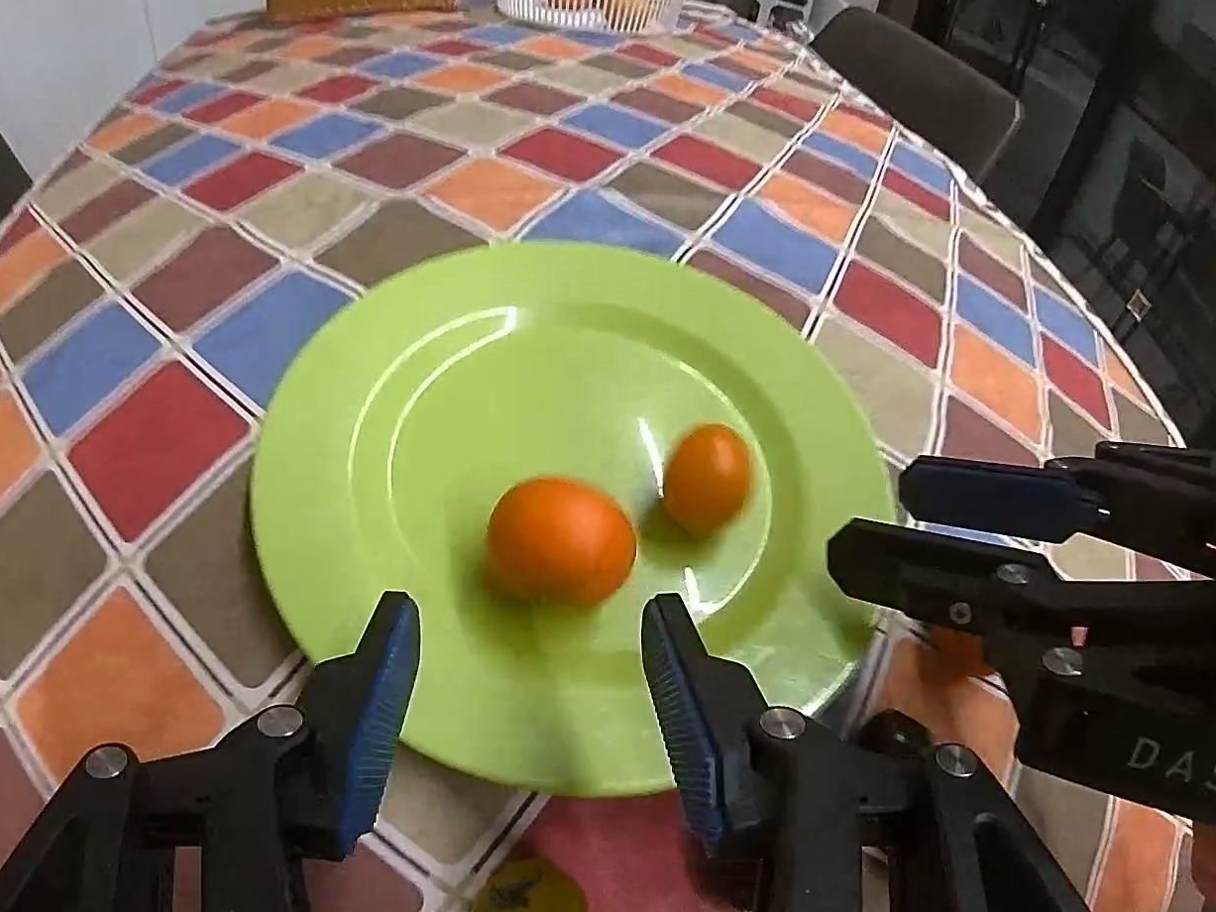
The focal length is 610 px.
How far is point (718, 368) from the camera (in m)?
0.24
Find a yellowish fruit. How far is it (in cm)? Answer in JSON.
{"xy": [526, 911], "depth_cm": 11.1}
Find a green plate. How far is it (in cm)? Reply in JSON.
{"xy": [437, 396], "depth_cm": 22.3}
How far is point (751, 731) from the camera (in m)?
0.08
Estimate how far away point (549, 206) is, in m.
0.32
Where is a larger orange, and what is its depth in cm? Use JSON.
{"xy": [558, 538], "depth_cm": 15.2}
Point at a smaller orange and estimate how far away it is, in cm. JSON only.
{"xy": [706, 476], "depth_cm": 18.0}
